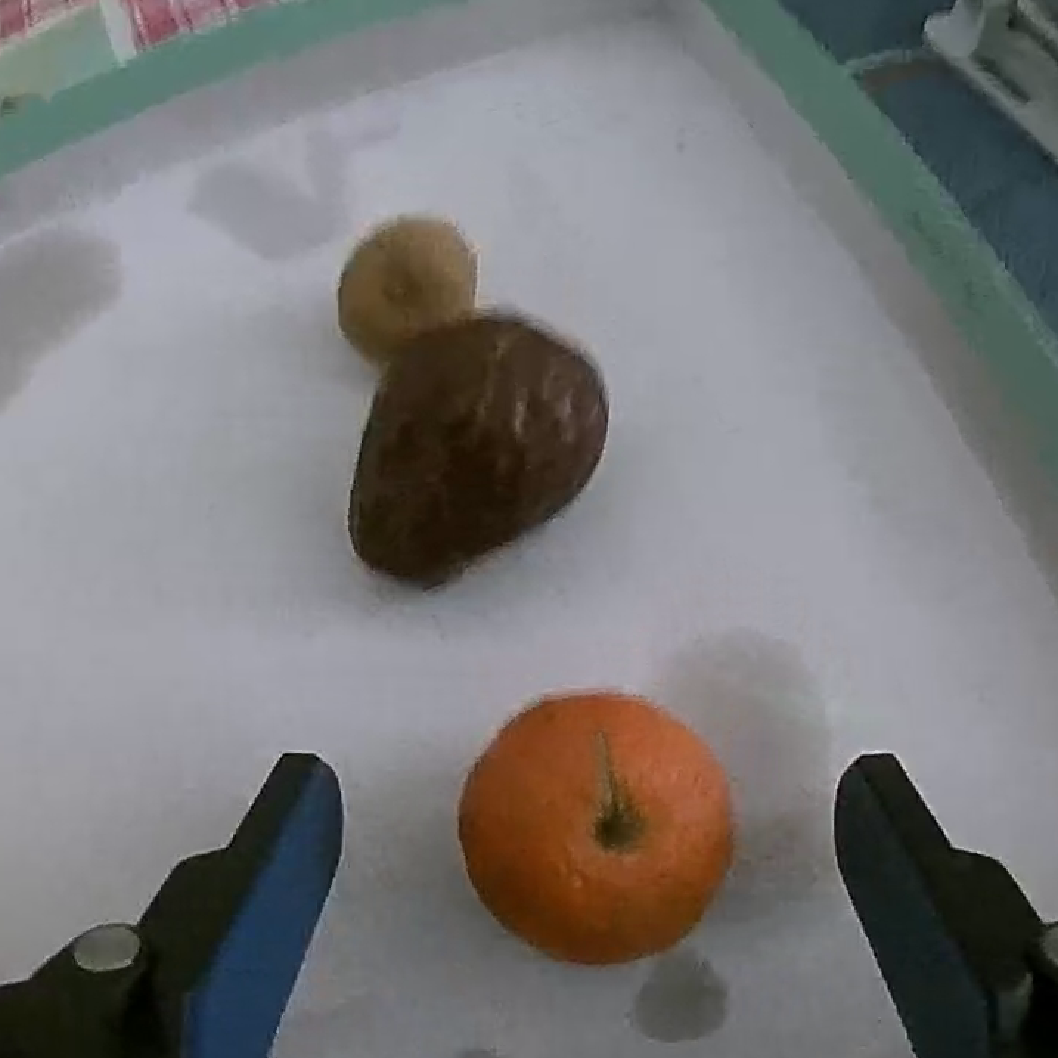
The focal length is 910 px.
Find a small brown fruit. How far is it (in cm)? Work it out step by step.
Pixel: (409, 278)
Edges: (338, 318), (470, 245)
Apparent size = sqrt((470 - 338)^2 + (318 - 245)^2) = 151 px
Physical size ≈ 2.6 cm
Depth = focal length * physical size / apparent size = 910 * 2.6 / 151 = 15.7 cm
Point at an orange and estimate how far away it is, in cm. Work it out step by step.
Pixel: (598, 810)
Edges: (480, 757), (712, 896)
Apparent size = sqrt((712 - 480)^2 + (896 - 757)^2) = 270 px
Physical size ≈ 3.4 cm
Depth = focal length * physical size / apparent size = 910 * 3.4 / 270 = 11.5 cm
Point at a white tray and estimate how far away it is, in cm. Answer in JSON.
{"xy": [40, 424], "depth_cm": 16.0}
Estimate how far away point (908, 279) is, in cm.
15.7
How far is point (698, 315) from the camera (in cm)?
16.7
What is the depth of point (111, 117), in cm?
17.1
